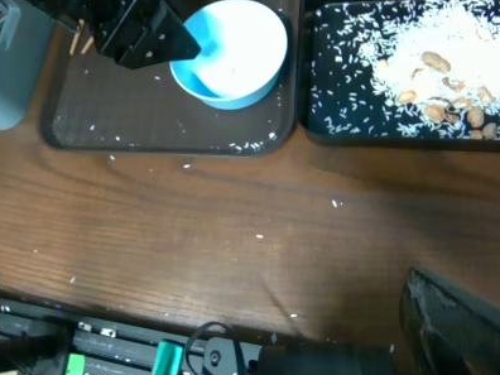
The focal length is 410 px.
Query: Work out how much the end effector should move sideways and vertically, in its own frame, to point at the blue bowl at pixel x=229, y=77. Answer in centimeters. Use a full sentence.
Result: In the gripper frame, pointing the fingers straight at the blue bowl at pixel x=229, y=77 calls for a shift of 3.6 cm to the right and 4.0 cm down.
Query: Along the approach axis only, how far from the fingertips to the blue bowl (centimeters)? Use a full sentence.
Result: The gripper's remaining advance to be level with the blue bowl is 36.8 cm.
